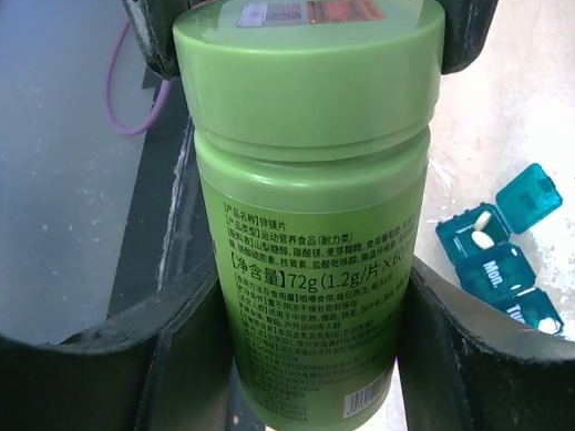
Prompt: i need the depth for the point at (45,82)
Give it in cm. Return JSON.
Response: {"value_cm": 50.9}

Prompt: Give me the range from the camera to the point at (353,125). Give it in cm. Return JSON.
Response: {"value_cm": 6.6}

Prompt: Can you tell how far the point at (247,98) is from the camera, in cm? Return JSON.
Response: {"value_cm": 6.5}

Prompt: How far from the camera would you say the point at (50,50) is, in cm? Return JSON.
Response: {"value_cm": 52.4}

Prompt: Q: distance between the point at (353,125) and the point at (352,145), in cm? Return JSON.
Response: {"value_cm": 0.4}

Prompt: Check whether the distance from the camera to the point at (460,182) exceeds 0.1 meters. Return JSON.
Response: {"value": true}

